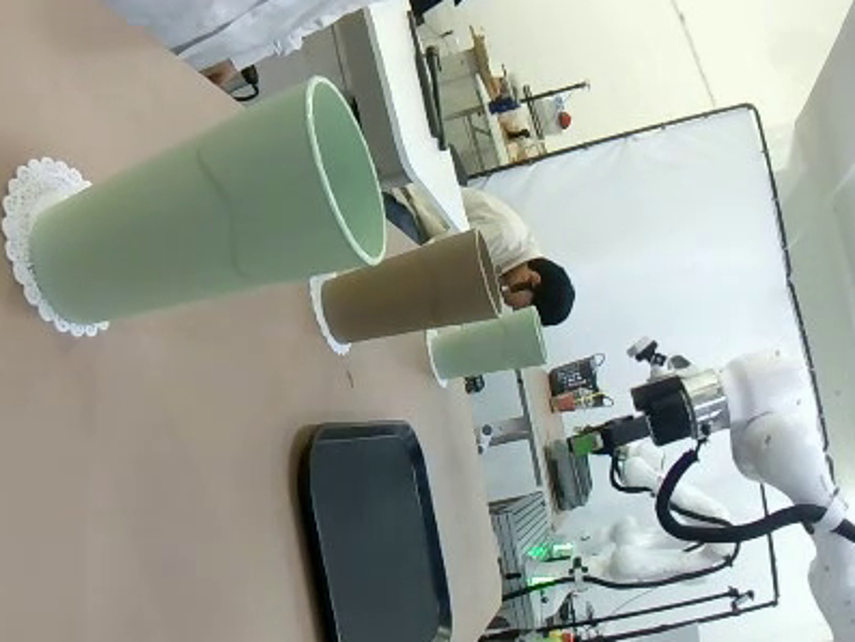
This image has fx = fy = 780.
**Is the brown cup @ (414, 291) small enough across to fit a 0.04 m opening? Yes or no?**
No

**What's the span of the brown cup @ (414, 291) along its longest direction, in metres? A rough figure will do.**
0.16 m, roughly.

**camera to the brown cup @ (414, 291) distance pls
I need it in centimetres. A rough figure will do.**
About 69 cm.

